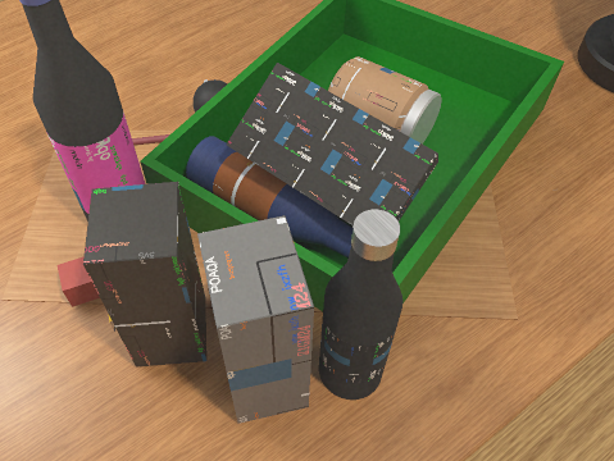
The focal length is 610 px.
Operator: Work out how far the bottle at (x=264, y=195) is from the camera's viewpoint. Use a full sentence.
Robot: In camera coordinates, the bottle at (x=264, y=195) has a depth of 0.640 m.
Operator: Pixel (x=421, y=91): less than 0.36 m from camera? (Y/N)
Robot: N
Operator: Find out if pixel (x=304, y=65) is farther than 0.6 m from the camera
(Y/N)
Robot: Y
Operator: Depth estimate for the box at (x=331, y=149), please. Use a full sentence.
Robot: Along the camera's viewing axis, the box at (x=331, y=149) is 0.595 m out.
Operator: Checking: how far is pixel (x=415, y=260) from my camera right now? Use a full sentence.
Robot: The camera sees pixel (x=415, y=260) at a depth of 0.576 m.
